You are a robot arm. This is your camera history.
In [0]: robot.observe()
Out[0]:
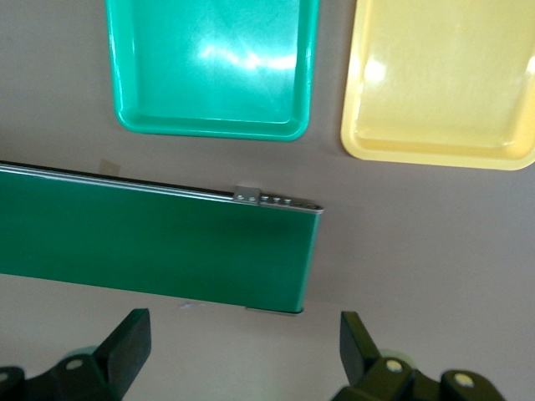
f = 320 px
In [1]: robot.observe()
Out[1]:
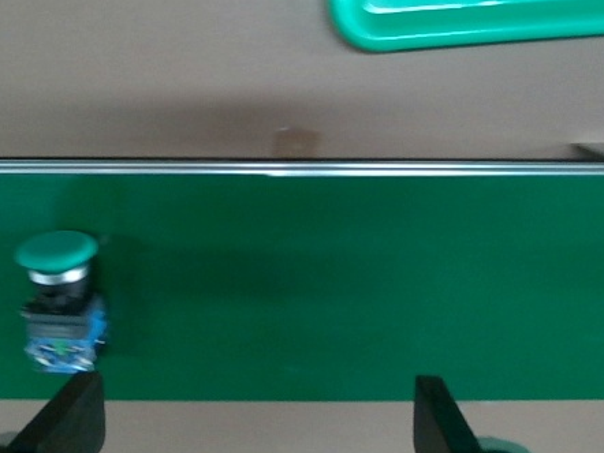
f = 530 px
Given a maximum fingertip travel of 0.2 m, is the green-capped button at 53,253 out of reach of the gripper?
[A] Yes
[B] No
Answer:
[B] No
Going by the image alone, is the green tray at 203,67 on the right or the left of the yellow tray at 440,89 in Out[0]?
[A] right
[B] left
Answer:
[B] left
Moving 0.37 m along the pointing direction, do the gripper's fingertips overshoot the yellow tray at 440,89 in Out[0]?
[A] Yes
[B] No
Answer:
[A] Yes
